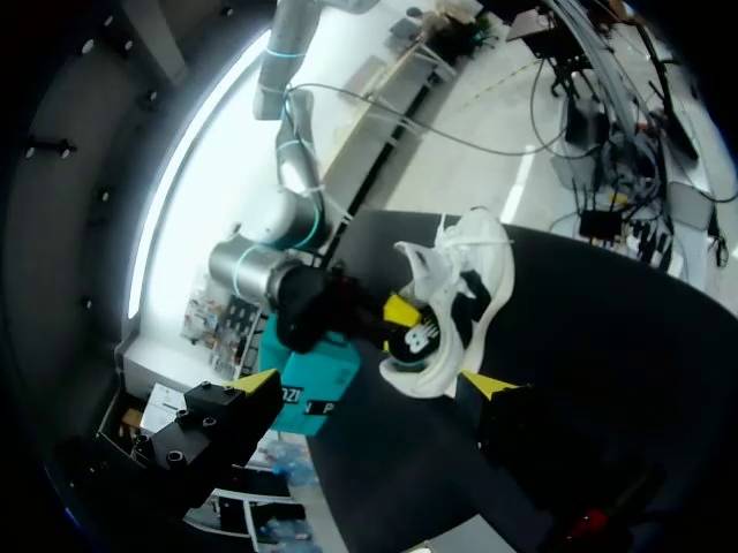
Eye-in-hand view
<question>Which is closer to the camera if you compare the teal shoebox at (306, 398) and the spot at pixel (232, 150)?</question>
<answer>the teal shoebox at (306, 398)</answer>
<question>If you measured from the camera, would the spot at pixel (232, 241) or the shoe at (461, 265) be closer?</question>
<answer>the shoe at (461, 265)</answer>
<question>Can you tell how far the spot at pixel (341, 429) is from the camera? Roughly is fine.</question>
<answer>about 49cm</answer>
